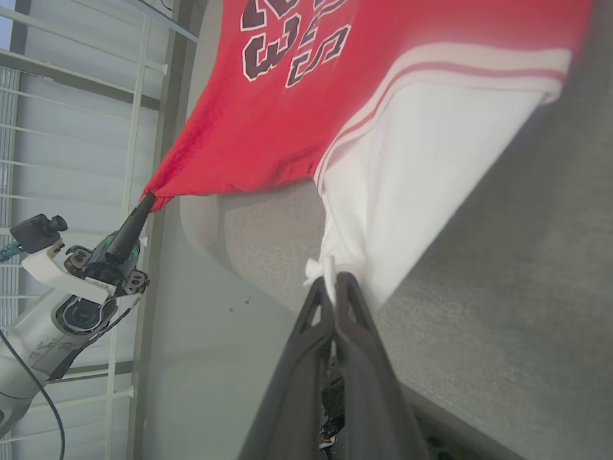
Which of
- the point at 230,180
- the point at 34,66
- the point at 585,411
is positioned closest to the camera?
the point at 585,411

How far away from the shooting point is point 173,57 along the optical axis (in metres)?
1.80

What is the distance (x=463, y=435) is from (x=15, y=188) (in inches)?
84.82

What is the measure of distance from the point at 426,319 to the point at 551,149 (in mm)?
88

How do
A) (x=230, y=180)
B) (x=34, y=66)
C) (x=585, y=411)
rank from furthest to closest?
1. (x=34, y=66)
2. (x=230, y=180)
3. (x=585, y=411)

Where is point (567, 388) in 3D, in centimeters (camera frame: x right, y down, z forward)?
(9.2, 5.6, 9.8)

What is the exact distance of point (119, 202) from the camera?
1.89 meters

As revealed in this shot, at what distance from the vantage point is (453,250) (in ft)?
0.45

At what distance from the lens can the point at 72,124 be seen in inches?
67.29

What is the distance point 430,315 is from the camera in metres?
0.14

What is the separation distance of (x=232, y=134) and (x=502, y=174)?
27.0 centimetres

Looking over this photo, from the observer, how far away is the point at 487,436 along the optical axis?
4.80 inches

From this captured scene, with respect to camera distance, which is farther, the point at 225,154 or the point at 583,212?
the point at 225,154

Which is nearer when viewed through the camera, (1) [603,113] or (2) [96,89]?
(1) [603,113]

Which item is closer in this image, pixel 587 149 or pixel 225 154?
pixel 587 149

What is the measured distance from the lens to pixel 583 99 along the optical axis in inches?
4.22

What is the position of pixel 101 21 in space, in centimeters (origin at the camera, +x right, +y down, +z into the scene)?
(-101.4, -103.1, 167.6)

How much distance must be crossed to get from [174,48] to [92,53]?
39.2 centimetres

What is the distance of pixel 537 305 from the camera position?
0.352 ft

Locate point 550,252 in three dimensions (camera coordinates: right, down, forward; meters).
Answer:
(0.087, 0.008, 0.105)

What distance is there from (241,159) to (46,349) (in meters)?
0.30

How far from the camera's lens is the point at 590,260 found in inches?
3.75

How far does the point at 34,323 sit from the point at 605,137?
1.612 ft
